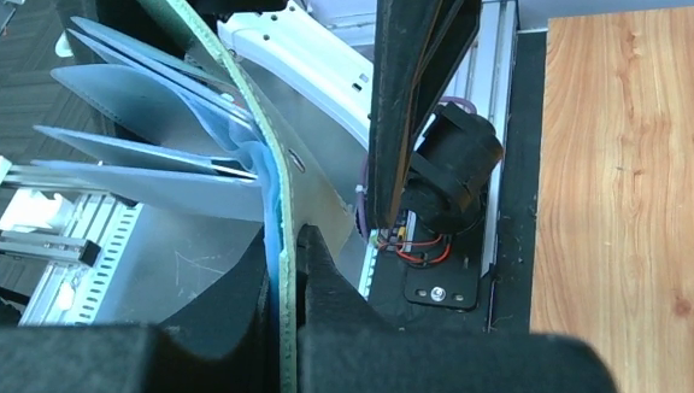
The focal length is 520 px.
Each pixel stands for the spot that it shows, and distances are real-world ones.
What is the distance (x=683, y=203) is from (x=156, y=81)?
506 millimetres

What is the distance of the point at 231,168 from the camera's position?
4.46 inches

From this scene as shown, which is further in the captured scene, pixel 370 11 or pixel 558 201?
pixel 370 11

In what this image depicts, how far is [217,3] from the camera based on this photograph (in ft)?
0.577

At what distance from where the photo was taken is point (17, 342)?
0.106ft

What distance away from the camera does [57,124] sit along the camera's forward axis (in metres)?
2.241

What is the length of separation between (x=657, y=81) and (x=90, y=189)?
28.57 inches

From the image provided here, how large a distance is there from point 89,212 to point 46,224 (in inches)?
3.06

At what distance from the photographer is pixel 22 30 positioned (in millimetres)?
2843

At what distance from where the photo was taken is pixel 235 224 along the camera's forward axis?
0.631m

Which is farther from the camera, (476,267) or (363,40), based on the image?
(363,40)

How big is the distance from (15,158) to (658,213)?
249.5 cm

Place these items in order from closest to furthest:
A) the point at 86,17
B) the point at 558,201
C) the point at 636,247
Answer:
the point at 86,17 → the point at 636,247 → the point at 558,201

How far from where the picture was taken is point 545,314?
476 mm

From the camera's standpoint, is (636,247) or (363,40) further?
(363,40)

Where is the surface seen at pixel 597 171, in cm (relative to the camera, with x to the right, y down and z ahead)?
(24.5, -2.5, 52.4)

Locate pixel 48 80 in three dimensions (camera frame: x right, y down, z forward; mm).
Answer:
(-1488, -578, 2456)

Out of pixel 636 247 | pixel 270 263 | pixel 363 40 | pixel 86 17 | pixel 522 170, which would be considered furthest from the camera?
pixel 363 40

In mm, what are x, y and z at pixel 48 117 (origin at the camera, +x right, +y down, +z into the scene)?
(-1383, -364, 2292)

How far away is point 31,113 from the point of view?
2.364 m

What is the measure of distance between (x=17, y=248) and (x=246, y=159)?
0.748 meters

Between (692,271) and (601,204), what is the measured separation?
0.090 m

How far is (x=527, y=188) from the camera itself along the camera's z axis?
550 millimetres
